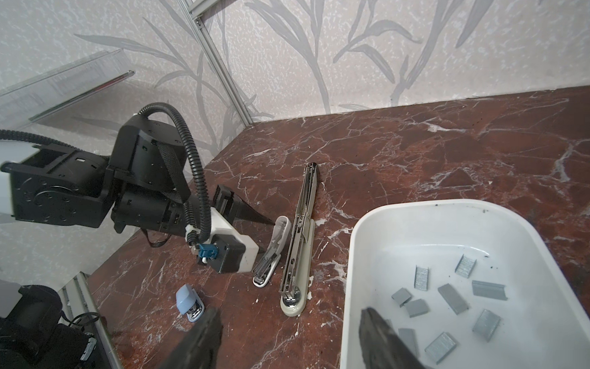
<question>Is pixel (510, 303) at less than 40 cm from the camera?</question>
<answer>yes</answer>
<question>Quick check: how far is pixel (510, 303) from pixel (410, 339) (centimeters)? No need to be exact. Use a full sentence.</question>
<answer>The 3D distance between pixel (510, 303) and pixel (410, 339) comes to 10 cm.</answer>
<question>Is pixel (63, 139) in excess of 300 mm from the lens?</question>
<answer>yes</answer>
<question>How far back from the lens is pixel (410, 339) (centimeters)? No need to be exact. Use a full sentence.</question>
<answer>Pixel (410, 339) sits 23 cm from the camera.</answer>
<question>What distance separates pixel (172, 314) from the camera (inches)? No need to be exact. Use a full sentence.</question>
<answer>Along the camera's viewing axis, pixel (172, 314) is 15 in out.</answer>
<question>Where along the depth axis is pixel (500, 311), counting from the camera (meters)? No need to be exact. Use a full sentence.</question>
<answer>The range from the camera to pixel (500, 311) is 0.23 m.</answer>
